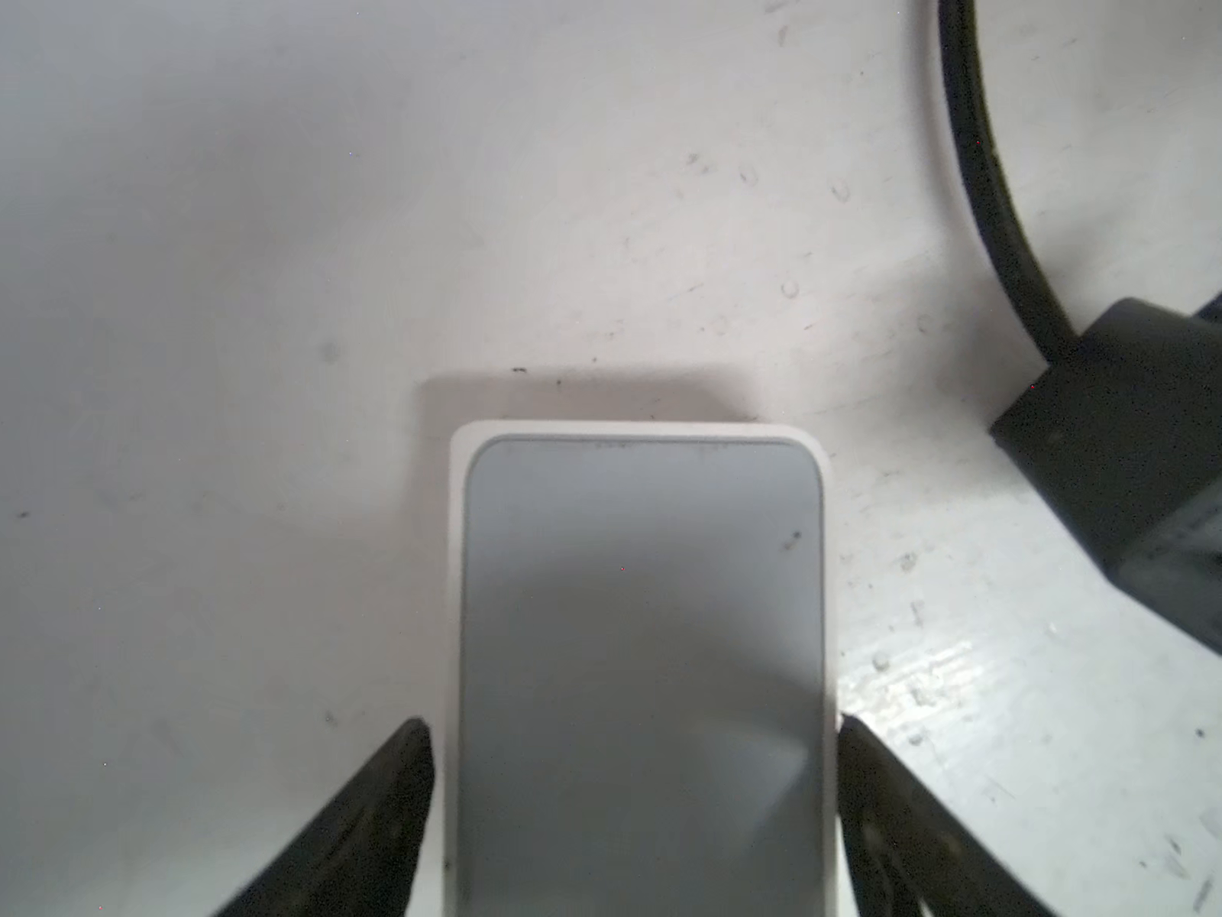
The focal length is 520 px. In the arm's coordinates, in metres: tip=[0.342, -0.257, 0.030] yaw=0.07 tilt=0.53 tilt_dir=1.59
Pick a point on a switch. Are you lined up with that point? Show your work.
Switch: at (639, 635)
Where the gripper would land: (623, 745)
Gap right in the image ≈ 0.003 m
Gap up in the image ≈ 0.020 m
Image right, in the arm's axes = (cos(yaw), sin(yaw)) = (cos(0.07), sin(0.07)) = (0.998, 0.070)
Image up, in the arm's axes = (-sin(yaw), cos(yaw)) = (-0.070, 0.998)
Move = gap right * image right + gap up * image up = 0.003 * (0.998, 0.070) + 0.020 * (-0.070, 0.998) = (0.002, 0.020) m
Goal = tip + move = (0.342, -0.257) + (0.002, 0.020) = (0.344, -0.237) m
Length of the move = sqrt(0.002^2 + 0.020^2) = 0.02010 m
Lined up (within 0.02 m)? 0.02010 >= 0.02, so no
